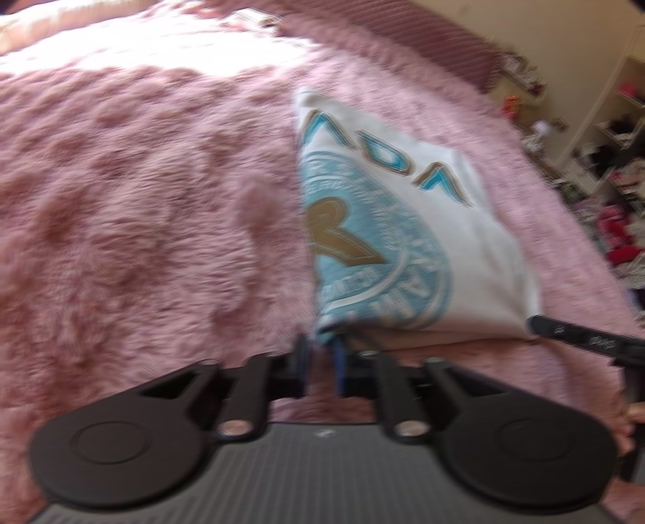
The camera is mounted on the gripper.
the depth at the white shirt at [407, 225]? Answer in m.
0.223 meters.
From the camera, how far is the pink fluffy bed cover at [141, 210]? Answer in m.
0.182 meters.
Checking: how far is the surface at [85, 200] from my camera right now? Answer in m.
0.166 meters.
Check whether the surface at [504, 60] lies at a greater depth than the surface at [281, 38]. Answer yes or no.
Yes.
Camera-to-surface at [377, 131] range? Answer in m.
0.377 meters.
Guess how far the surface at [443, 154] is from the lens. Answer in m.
0.377 meters.
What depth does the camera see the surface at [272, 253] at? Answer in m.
0.203 meters.
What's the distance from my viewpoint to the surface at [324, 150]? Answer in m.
0.263 meters.
